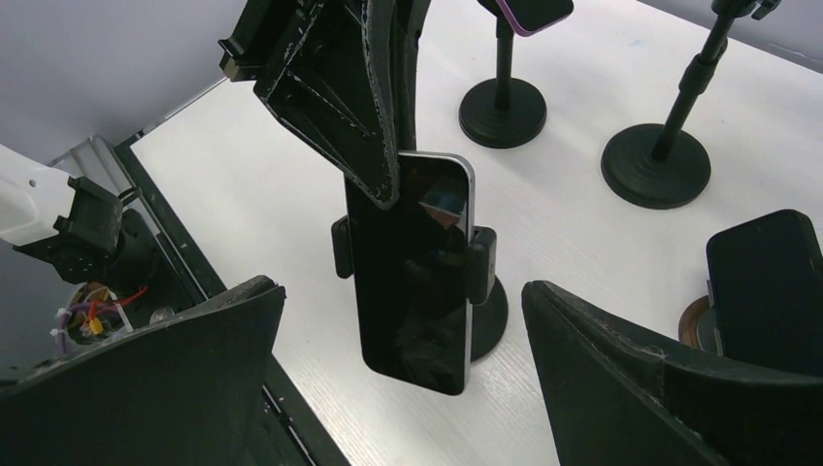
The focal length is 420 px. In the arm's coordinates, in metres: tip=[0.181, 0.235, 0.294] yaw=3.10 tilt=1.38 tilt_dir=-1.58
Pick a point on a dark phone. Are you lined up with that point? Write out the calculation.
Dark phone: at (764, 257)
Going straight down, the gripper lands at: (435, 352)
Error right in the picture ~ 0.250 m
Error up in the picture ~ 0.082 m
Picture right, in the arm's axes = (cos(yaw), sin(yaw)) = (cos(3.10), sin(3.10)) = (-0.999, 0.042)
Picture up, in the arm's axes = (-sin(yaw), cos(yaw)) = (-0.042, -0.999)
Move = error right * picture right + error up * picture up = 0.250 * (-0.999, 0.042) + 0.082 * (-0.042, -0.999) = (-0.253, -0.071) m
New position = tip + move = (0.181, 0.235) + (-0.253, -0.071) = (-0.072, 0.164) m
Distance to move = sqrt((-0.253)**2 + (-0.071)**2) = 0.263 m
Lined up (within 0.02 m)? 0.263 >= 0.02, so no
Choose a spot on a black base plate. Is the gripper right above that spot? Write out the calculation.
Black base plate: at (658, 184)
Going straight down, the gripper lands at: (435, 352)
Error right in the picture ~ 0.231 m
Error up in the picture ~ 0.208 m
Picture right, in the arm's axes = (cos(yaw), sin(yaw)) = (cos(3.10), sin(3.10)) = (-0.999, 0.042)
Picture up, in the arm's axes = (-sin(yaw), cos(yaw)) = (-0.042, -0.999)
Move = error right * picture right + error up * picture up = 0.231 * (-0.999, 0.042) + 0.208 * (-0.042, -0.999) = (-0.240, -0.198) m
New position = tip + move = (0.181, 0.235) + (-0.240, -0.198) = (-0.059, 0.037) m
Distance to move = sqrt((-0.240)**2 + (-0.198)**2) = 0.311 m
Lined up (within 0.02 m)? 0.311 >= 0.02, so no
